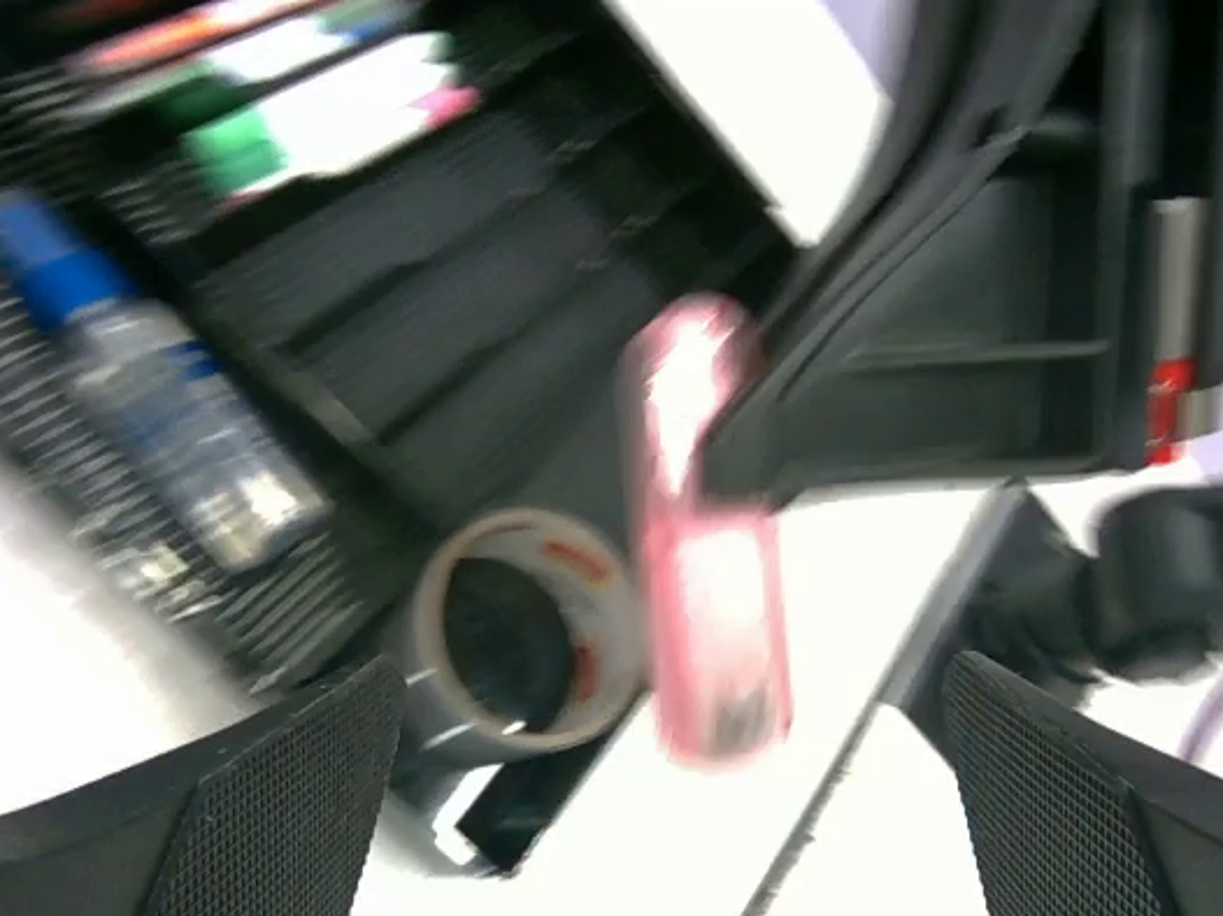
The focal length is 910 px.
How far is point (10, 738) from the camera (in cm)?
25.7
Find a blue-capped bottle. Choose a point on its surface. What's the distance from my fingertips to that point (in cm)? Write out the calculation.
Where the fingertips would meet: pixel (661, 715), depth ≈ 14.8 cm
Blue-capped bottle: pixel (163, 398), depth ≈ 27.6 cm
Ahead = object depth - fingertip depth = 27.6 - 14.8 = 12.8 cm
Right of the fingertips ≈ -16.0 cm
Down from the fingertips ≈ -7.6 cm
Total distance = √(ahead² + right² + down²) = √(12.8² + (-16.0)² + (-7.6)²) = 21.9 cm
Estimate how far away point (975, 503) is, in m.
0.554
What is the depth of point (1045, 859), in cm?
10.4
